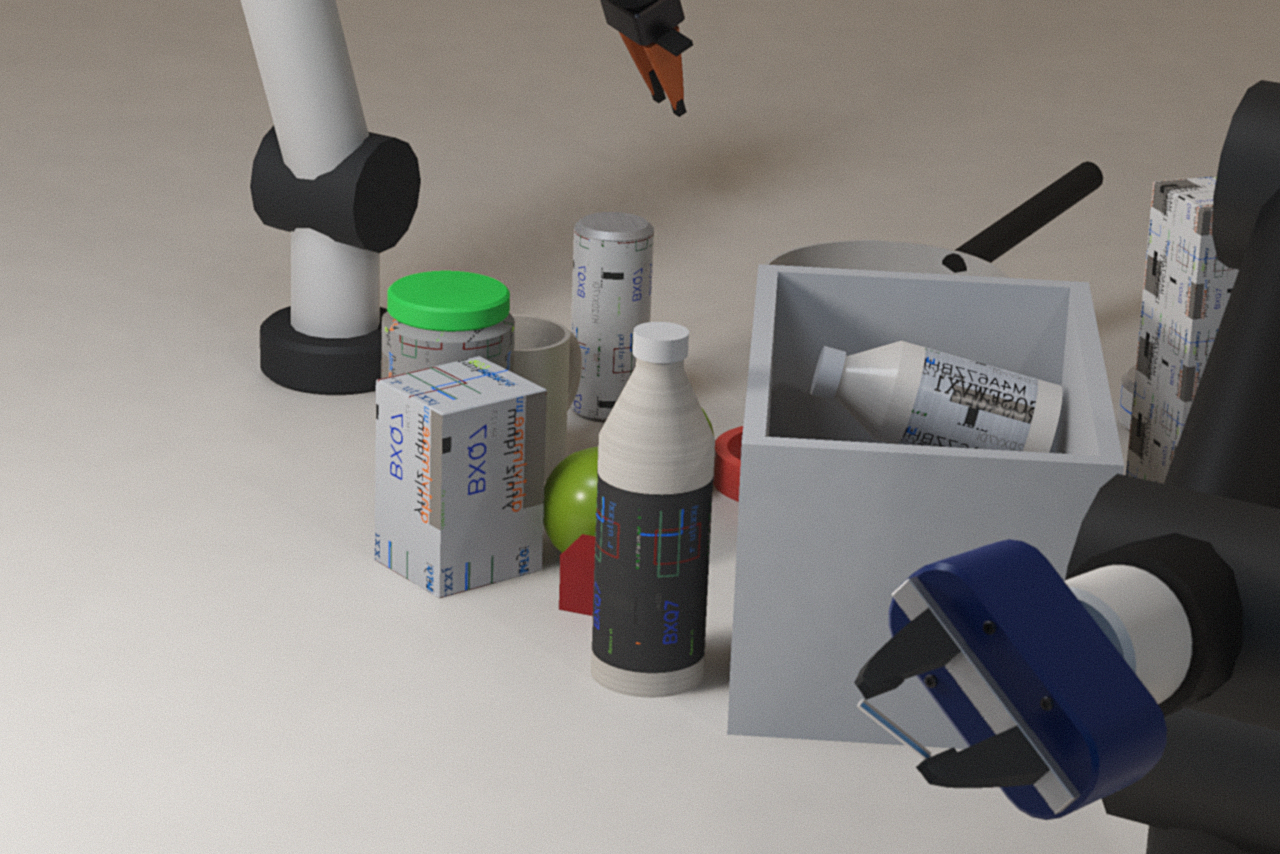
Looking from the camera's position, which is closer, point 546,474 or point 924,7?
point 546,474

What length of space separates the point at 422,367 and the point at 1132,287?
73.7 cm

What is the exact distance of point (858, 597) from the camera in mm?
1807

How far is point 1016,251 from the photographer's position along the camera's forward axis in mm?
2651

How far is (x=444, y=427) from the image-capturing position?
6.414 feet

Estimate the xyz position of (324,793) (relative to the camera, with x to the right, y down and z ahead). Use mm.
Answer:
(-164, 190, 1759)

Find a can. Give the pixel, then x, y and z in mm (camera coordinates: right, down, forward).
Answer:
[609,304], at (-20, -81, 2237)

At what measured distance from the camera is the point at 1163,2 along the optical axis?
11.246 ft

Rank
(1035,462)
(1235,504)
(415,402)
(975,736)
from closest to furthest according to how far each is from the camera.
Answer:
(975,736), (1235,504), (1035,462), (415,402)

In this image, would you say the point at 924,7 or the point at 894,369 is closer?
the point at 894,369

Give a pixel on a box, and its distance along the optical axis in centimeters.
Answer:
(459, 475), 197.3 centimeters

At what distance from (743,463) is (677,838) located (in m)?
0.202

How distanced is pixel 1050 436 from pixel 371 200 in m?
0.526

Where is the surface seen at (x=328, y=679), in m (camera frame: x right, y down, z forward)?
(-0.173, 0.141, 1.887)

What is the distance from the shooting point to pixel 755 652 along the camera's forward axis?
182.2 centimetres

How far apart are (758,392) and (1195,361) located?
0.316 metres

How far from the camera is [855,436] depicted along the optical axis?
6.831ft

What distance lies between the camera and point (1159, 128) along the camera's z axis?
2.993m

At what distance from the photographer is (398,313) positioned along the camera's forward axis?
2.051m
